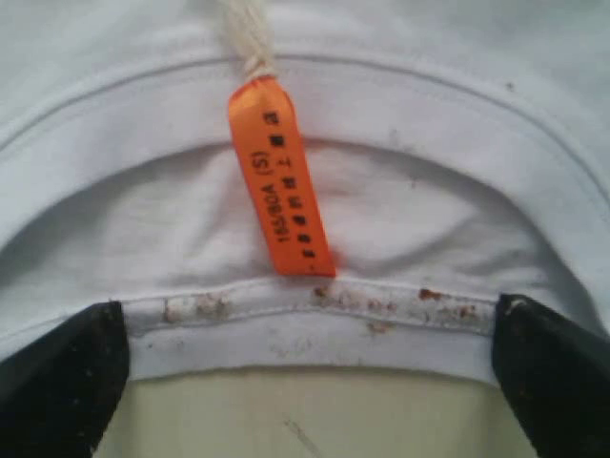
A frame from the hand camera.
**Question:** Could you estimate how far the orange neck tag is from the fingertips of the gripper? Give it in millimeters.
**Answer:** Close to 47 millimetres.

